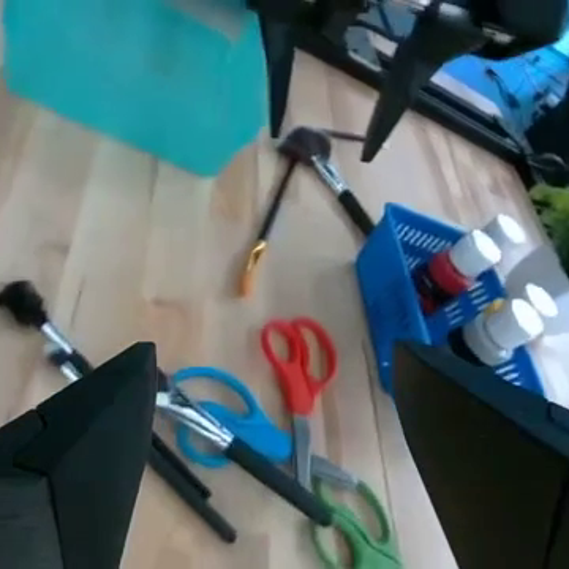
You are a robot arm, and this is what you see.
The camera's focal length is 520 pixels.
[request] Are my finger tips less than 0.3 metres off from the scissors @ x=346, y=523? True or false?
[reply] True
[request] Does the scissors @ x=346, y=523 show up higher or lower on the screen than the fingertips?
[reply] Lower
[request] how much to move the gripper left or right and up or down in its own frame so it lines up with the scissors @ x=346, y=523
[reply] 0.050 metres to the right and 0.174 metres down
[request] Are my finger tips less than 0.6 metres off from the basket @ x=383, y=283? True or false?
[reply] True
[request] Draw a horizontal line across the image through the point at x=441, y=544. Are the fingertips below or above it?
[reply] Above
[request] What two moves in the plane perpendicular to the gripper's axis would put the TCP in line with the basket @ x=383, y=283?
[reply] 0.098 metres to the right and 0.083 metres down
